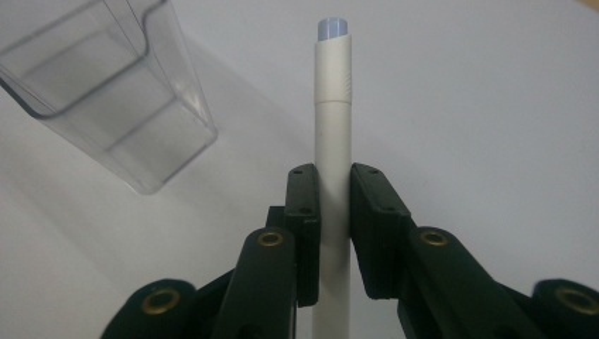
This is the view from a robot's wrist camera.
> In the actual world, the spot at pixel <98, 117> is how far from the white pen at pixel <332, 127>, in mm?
90 millimetres.
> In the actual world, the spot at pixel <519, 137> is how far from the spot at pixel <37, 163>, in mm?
322 millimetres.
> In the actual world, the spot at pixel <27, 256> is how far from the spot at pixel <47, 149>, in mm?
65 millimetres.
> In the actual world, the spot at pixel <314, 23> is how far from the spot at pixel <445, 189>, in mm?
163 millimetres.
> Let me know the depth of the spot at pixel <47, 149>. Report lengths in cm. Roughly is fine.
19 centimetres.
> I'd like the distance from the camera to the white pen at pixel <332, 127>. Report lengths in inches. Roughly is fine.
3 inches.
